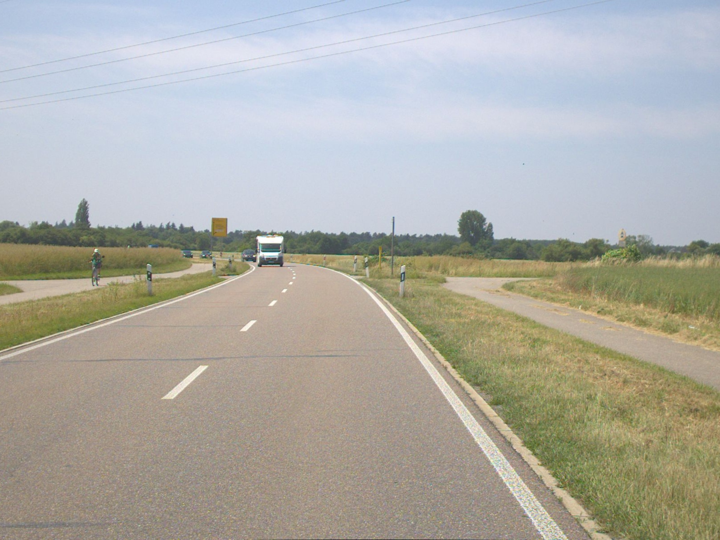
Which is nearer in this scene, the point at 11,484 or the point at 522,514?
the point at 522,514

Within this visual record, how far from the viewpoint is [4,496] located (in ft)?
30.5

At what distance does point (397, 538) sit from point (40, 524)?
1.99 metres

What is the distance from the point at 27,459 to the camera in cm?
1101

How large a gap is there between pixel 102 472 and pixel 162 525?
6.84 ft

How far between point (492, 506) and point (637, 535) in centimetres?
127

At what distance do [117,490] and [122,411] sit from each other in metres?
4.58

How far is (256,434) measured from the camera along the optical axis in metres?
12.3

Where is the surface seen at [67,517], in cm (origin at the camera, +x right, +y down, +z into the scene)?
(-164, 138, 864)

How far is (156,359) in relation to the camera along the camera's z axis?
64.8ft

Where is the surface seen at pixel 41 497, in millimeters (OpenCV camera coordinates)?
(-1906, 1356, 9243)

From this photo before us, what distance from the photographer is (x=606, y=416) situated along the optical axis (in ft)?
42.7

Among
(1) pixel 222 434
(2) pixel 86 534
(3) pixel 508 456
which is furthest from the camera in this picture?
(1) pixel 222 434

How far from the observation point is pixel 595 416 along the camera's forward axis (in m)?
12.8

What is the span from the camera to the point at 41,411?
13.9m

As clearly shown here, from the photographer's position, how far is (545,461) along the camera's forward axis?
433 inches

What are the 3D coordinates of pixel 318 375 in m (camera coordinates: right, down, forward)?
(-0.47, 1.20, 17.59)

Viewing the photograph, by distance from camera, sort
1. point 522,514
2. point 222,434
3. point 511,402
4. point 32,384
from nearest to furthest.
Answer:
point 522,514, point 222,434, point 511,402, point 32,384

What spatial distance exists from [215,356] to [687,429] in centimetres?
976

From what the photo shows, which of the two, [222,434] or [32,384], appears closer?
[222,434]

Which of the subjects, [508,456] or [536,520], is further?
[508,456]

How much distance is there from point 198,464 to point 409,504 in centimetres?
203

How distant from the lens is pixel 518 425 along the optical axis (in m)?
13.1
